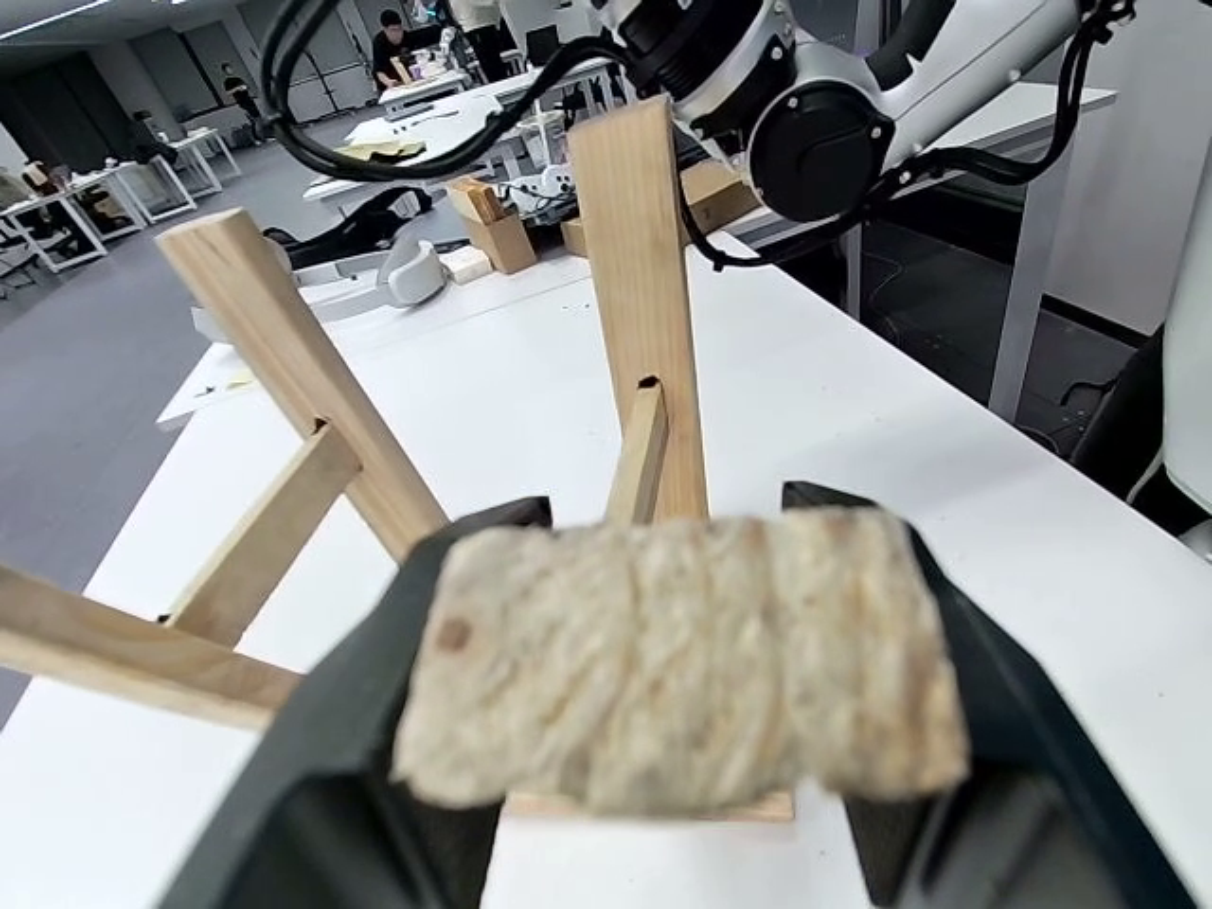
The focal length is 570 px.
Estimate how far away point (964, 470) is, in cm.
34.1
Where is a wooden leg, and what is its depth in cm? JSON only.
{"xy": [646, 241], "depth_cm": 19.2}
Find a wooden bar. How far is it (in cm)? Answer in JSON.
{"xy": [61, 635], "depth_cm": 14.3}
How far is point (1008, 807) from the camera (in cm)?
5.2
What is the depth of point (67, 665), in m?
0.145
